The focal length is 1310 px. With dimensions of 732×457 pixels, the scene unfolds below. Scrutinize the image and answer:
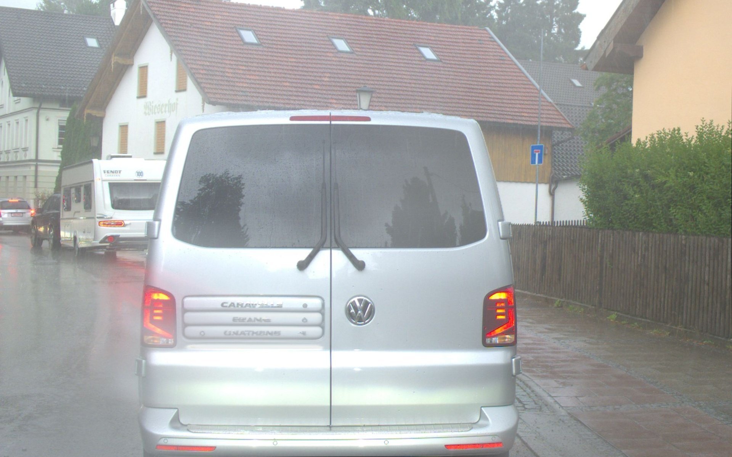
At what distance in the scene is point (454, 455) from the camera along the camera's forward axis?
5859 millimetres

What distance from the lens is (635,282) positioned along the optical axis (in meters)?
15.6

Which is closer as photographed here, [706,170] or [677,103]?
[706,170]

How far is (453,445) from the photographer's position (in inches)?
231

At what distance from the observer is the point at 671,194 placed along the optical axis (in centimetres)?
1513

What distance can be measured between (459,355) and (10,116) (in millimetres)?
75435

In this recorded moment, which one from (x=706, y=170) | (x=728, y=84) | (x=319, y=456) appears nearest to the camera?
(x=319, y=456)

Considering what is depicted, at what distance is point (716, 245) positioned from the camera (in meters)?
13.4

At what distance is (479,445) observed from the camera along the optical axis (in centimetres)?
588

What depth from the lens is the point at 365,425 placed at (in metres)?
5.88

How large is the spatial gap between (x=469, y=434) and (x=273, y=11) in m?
47.1

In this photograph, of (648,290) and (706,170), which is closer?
(706,170)

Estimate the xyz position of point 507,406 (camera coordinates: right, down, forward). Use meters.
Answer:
(0.65, 0.82, 5.91)

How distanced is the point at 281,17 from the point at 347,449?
4709cm

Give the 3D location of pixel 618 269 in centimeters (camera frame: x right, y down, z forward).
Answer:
(316, 56, 1615)

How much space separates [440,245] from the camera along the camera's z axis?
5.87 metres

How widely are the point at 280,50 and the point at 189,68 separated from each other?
3.50 metres

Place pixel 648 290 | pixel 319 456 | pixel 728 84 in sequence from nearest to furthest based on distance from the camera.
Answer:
pixel 319 456
pixel 648 290
pixel 728 84

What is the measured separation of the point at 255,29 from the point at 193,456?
4513cm

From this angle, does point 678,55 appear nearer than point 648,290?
No

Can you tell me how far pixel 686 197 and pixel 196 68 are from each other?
3375 centimetres

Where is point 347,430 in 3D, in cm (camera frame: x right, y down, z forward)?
(-7, 92, 588)

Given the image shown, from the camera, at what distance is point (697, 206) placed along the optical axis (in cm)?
1416
